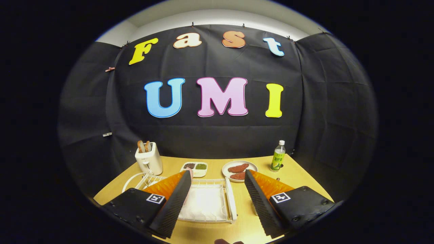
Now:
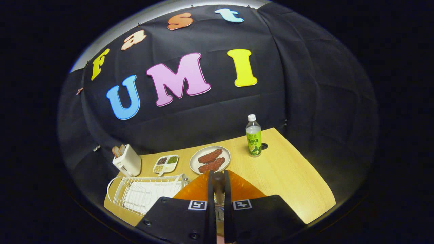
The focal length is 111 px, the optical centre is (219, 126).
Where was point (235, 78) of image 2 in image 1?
[267, 108]
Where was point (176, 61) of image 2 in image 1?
[225, 81]
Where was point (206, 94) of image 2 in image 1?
[242, 117]
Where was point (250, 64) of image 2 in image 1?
[280, 99]
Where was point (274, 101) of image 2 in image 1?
[289, 132]
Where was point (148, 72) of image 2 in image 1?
[198, 82]
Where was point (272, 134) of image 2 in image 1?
[286, 158]
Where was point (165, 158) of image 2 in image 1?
[192, 164]
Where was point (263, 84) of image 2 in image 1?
[285, 118]
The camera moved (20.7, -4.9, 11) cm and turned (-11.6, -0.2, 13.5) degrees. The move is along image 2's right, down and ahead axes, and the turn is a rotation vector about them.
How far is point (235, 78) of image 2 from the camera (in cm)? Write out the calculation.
Match in image 1: (267, 108)
Lens distortion: too large to triangulate
Depth by eye ≈ 61.7 cm
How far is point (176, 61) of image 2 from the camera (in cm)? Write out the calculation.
Match in image 1: (225, 81)
Lens distortion: too large to triangulate
Depth by eye ≈ 51.6 cm
